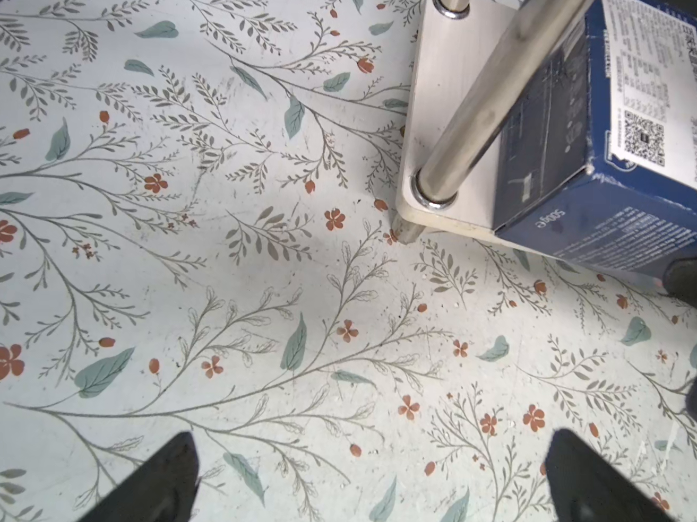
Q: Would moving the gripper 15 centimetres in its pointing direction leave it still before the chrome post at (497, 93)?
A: No.
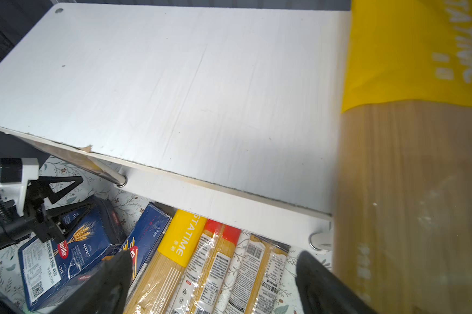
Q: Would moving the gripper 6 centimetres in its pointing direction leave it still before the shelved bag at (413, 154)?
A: No.
